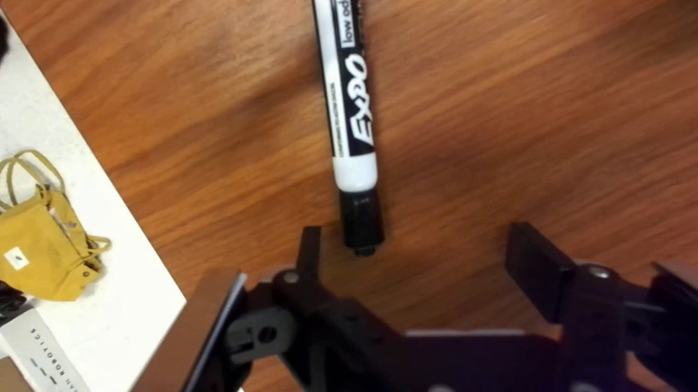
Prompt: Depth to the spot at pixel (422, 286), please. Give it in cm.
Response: Around 17.9 cm.

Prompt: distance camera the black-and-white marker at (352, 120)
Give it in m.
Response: That's 0.147 m.

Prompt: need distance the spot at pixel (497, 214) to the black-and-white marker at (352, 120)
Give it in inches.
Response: That's roughly 2.9 in.

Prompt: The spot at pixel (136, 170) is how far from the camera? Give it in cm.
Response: I'd say 18.0 cm.

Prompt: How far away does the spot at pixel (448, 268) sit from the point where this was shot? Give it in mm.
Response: It's 176 mm away.

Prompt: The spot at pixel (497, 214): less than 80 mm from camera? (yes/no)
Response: No.

